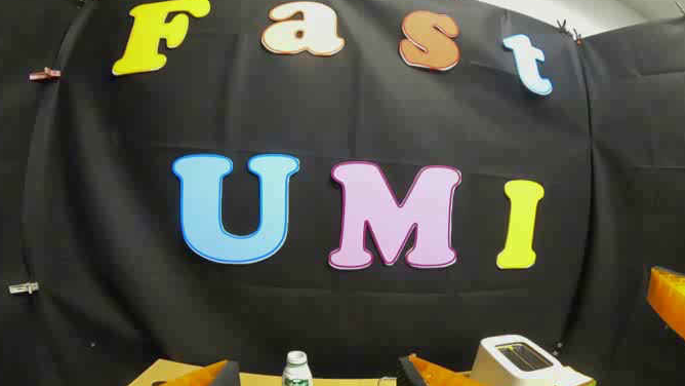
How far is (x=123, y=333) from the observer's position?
724 millimetres

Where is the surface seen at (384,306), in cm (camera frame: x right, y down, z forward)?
(11.6, 34.2, 82.6)

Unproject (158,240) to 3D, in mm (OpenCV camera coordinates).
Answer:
(-495, 141, 777)

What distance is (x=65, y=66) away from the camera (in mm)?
791

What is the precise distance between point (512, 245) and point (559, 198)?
26.7 cm

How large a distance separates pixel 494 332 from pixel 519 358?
0.342m

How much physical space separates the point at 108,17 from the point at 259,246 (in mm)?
1136

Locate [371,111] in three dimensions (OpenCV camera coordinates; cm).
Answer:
(8.4, -25.8, 88.8)

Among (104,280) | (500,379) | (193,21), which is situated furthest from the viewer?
(193,21)

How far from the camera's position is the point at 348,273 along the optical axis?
83.0 centimetres

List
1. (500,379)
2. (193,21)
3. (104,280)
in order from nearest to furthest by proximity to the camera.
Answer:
(500,379) → (104,280) → (193,21)

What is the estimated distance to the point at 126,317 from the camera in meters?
0.736

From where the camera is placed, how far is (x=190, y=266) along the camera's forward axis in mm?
784

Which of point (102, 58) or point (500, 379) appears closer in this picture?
point (500, 379)

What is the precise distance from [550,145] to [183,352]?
1.358m

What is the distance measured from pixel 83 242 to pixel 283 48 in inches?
34.85

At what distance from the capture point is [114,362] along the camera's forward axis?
0.697 meters

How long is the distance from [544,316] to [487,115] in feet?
2.495

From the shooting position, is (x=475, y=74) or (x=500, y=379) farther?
(x=475, y=74)

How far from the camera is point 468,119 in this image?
2.992ft

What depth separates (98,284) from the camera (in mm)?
728

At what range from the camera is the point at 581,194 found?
0.937 m

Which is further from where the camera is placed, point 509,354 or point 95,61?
point 95,61
